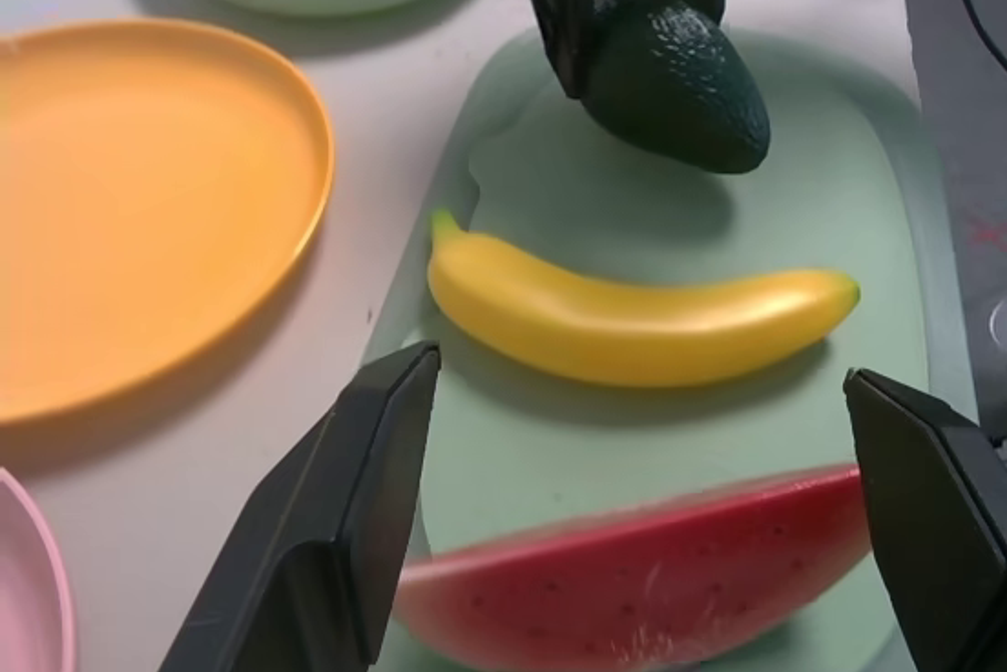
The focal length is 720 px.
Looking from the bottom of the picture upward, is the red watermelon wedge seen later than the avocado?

no

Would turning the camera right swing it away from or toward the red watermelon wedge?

toward

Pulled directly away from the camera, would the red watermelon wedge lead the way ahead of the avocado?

no

